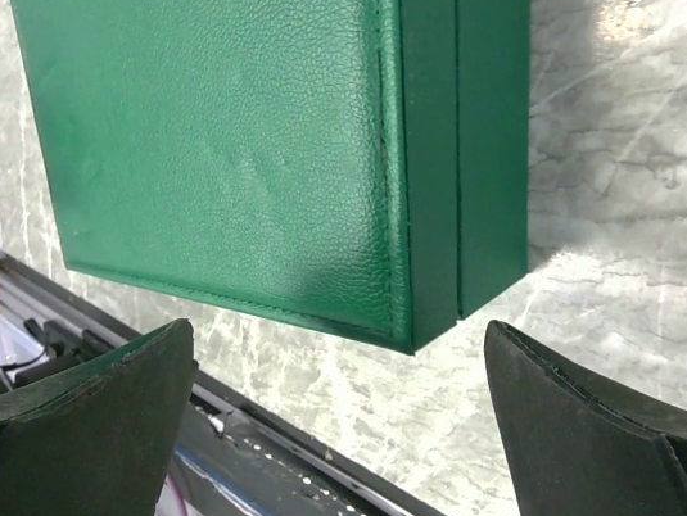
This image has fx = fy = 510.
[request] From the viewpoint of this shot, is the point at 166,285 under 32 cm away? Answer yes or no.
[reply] yes
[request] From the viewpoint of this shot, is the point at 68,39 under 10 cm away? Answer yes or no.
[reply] no
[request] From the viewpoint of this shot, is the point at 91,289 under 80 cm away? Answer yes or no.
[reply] yes
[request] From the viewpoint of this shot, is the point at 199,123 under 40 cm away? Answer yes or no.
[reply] yes
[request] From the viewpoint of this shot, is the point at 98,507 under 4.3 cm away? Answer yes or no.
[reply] no
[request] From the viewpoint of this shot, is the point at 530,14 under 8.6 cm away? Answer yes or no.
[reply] no
